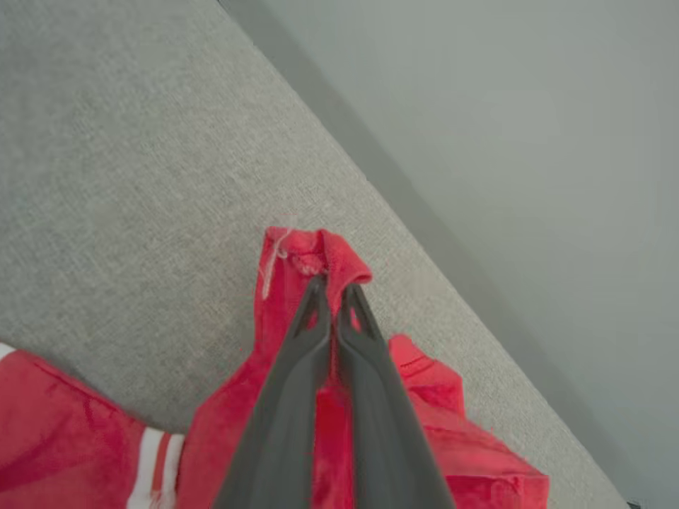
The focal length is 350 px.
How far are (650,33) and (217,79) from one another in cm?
26.4

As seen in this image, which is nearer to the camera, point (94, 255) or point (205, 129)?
point (94, 255)

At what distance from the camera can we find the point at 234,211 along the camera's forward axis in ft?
0.581

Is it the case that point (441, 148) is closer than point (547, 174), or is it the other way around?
point (547, 174)

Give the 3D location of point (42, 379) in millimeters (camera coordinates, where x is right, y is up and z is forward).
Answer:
(-105, -45, 115)

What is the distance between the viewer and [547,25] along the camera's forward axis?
0.248m

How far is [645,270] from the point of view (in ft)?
0.975

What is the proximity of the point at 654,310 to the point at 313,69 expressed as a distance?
17.36 inches

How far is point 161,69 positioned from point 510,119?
10.88 inches

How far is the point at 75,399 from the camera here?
0.393ft

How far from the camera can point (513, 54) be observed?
275 millimetres

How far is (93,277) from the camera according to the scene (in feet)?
0.466

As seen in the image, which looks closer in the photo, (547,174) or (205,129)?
(205,129)

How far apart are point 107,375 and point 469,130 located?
34.7 cm

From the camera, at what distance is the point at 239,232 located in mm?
175

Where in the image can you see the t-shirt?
(286,283)

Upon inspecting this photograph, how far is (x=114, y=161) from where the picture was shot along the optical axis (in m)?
0.158

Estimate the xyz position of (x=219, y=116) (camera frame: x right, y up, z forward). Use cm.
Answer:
(-6.7, 7.8, 19.0)
